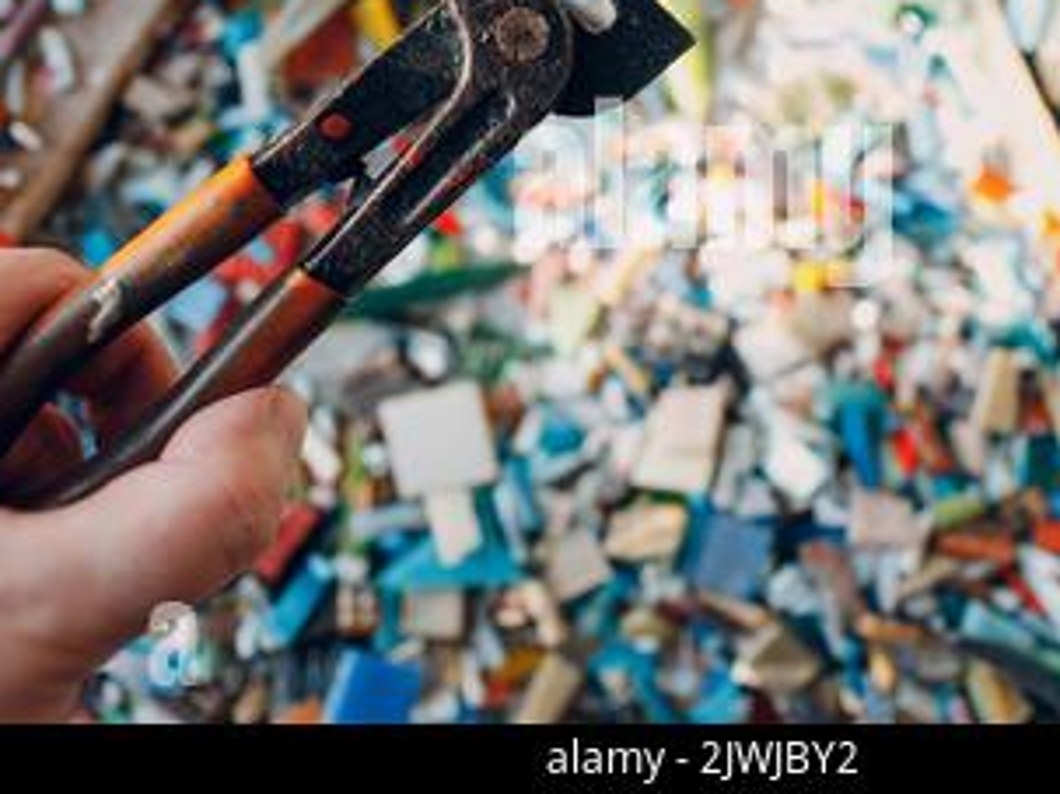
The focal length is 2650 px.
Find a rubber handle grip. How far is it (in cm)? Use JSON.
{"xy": [204, 386], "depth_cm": 60.2}
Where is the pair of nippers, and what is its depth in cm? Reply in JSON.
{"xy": [393, 96], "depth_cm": 62.7}
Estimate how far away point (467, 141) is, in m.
0.619
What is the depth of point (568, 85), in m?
0.637
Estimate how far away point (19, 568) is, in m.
0.555
